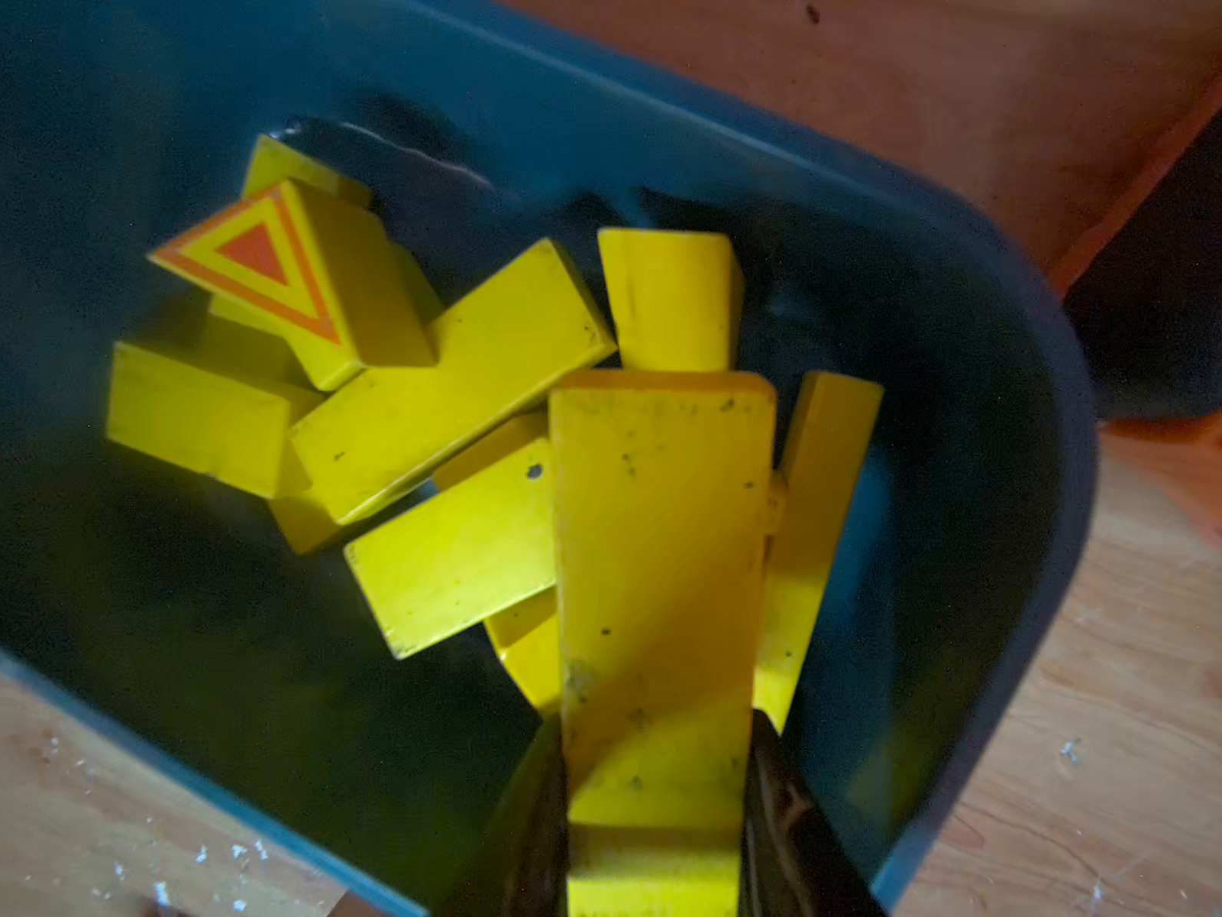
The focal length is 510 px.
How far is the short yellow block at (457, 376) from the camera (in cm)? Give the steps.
True span: about 9.1 cm
Opposite edges: (311, 475), (585, 290)
Span in the image = sqrt((585 - 311)^2 + (475 - 290)^2) = 331 px
Depth = focal length * true span / span in the image = 510 * 9.1 / 331 = 14.0 cm
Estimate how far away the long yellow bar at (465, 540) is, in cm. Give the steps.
True span: about 3.0 cm
Opposite edges: (442, 493), (500, 610)
Span in the image = sqrt((500 - 442)^2 + (610 - 493)^2) = 131 px
Depth = focal length * true span / span in the image = 510 * 3.0 / 131 = 11.7 cm
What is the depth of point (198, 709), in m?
0.13
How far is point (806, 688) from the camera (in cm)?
14.0
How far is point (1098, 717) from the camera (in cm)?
14.7
